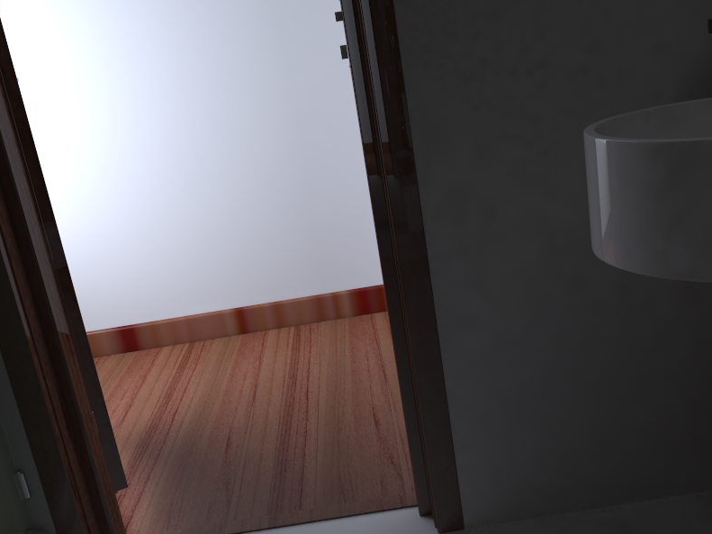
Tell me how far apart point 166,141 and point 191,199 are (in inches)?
9.2

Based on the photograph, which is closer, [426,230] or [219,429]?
[426,230]

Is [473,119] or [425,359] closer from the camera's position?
[473,119]

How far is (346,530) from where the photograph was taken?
1783 millimetres

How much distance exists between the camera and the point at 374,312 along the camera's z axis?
323cm

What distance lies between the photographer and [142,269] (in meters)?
3.18

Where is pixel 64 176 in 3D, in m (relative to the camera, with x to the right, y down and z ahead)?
(-1.12, -0.35, 3.07)

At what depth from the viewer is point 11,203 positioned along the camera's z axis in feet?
5.20

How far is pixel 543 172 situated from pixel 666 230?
1.95ft

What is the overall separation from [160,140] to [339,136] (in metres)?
0.68

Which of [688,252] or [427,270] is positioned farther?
[427,270]

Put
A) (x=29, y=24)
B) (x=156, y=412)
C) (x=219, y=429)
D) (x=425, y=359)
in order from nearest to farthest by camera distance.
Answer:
(x=425, y=359) < (x=219, y=429) < (x=156, y=412) < (x=29, y=24)

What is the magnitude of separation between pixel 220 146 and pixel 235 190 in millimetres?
176

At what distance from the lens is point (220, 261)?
125 inches

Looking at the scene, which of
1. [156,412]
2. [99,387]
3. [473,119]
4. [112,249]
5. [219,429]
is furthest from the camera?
[112,249]

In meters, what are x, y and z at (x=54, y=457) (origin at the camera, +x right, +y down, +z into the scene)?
(-0.63, 0.40, 1.64)

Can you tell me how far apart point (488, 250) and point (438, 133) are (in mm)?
248

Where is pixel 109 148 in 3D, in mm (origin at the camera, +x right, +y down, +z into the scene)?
(-938, -451, 3052)

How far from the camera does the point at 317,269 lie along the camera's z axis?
10.5 ft

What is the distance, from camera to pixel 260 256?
318 cm

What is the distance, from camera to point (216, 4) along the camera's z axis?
116 inches

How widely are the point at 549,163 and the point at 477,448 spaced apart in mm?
606

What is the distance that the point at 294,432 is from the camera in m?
2.29
